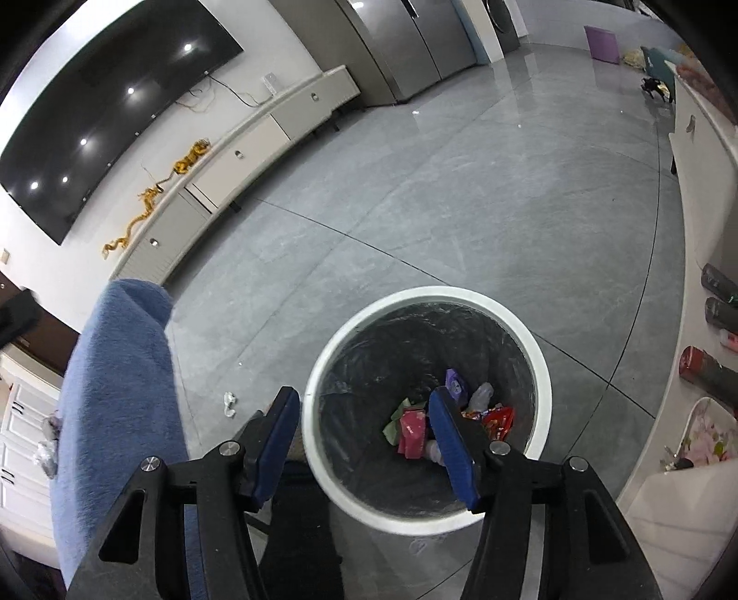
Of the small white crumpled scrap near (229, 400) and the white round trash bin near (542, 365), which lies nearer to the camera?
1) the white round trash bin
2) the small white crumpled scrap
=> 1)
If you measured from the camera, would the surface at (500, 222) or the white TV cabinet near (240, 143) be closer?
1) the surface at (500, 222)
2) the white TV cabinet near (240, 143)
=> 1)
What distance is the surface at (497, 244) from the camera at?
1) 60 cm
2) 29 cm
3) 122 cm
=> 1)
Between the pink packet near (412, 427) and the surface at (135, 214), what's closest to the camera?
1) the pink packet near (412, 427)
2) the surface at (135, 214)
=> 1)
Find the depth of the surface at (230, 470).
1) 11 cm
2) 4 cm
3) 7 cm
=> 3)
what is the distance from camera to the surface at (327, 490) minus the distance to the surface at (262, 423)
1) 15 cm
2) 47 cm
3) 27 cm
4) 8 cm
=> 1)
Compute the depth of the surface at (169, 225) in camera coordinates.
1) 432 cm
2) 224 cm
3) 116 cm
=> 3)
